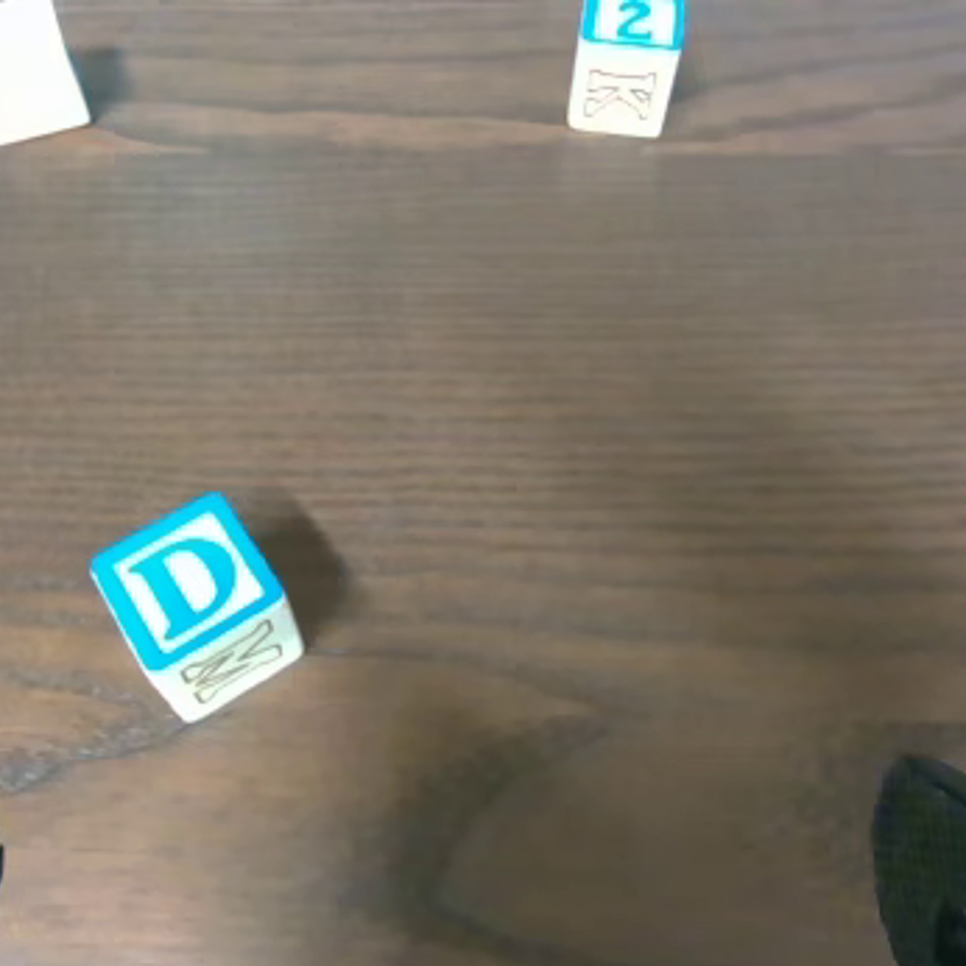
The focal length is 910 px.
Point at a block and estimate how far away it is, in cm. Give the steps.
Location: (188, 584)
Endpoints: (150, 529), (249, 688)
Apparent size = sqrt((249 - 150)^2 + (688 - 529)^2) = 187 px
Physical size ≈ 3.9 cm
Depth = focal length * physical size / apparent size = 910 * 3.9 / 187 = 19.0 cm
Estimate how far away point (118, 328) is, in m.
0.249
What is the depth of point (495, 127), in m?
0.289
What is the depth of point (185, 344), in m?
0.246
